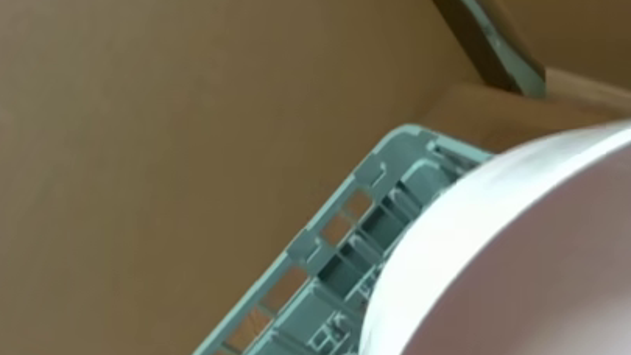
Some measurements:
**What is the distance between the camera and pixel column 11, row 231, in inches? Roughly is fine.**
20 inches.

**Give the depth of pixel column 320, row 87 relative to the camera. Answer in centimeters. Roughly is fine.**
60 centimeters.

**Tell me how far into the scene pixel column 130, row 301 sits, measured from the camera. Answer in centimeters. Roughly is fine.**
58 centimeters.

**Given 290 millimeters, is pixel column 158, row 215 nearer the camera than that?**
No.

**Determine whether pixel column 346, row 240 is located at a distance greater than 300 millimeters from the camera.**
Yes.

